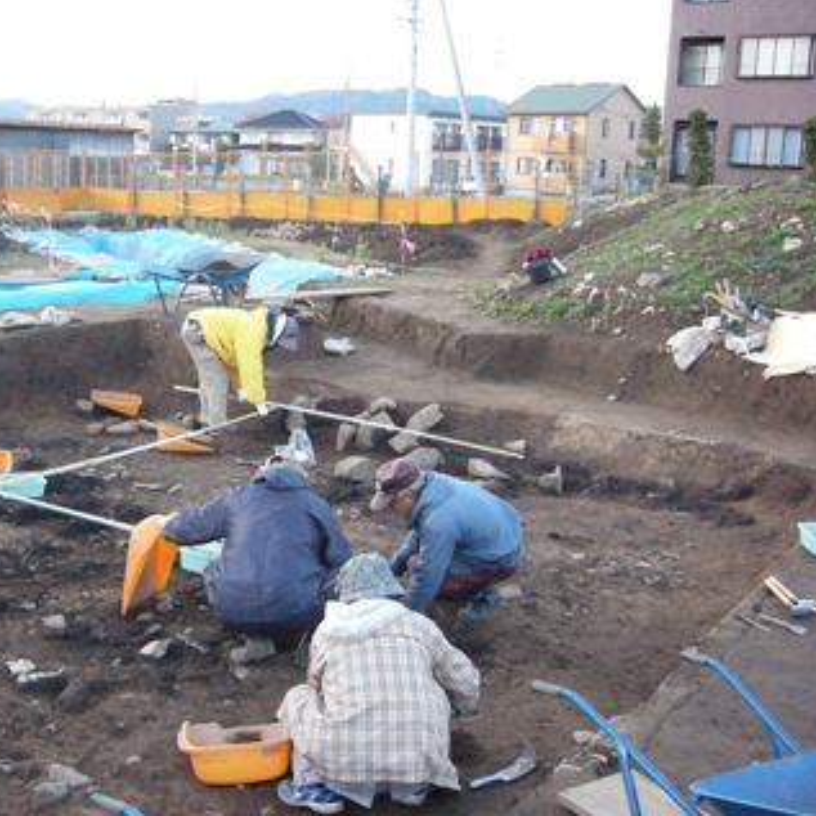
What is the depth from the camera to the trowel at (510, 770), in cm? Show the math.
Opposite edges: (469, 788), (533, 746)
Real span across the view ≈ 28.2 cm
Span in the image = √((533 − 469)² + (788 − 746)²) = 77 px
Focal length ≈ 1160 px
Distance from the camera = focal length × real span / span in the image = 1160 × 28.2 / 77 = 424.8 cm
